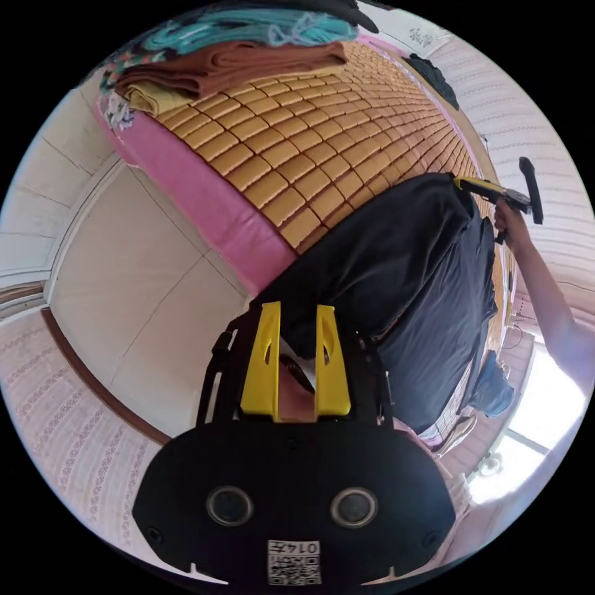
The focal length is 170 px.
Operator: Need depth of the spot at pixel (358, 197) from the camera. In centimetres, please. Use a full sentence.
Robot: Relative to the camera, the spot at pixel (358, 197) sits at a depth of 20.2 centimetres.
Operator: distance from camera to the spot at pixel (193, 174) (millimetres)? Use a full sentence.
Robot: The range from the camera to the spot at pixel (193, 174) is 156 millimetres.
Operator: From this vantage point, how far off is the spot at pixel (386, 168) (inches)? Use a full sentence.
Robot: The spot at pixel (386, 168) sits 8.4 inches from the camera.
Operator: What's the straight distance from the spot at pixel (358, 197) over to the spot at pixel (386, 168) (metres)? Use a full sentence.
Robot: Between the spot at pixel (358, 197) and the spot at pixel (386, 168), the distance is 0.100 metres.
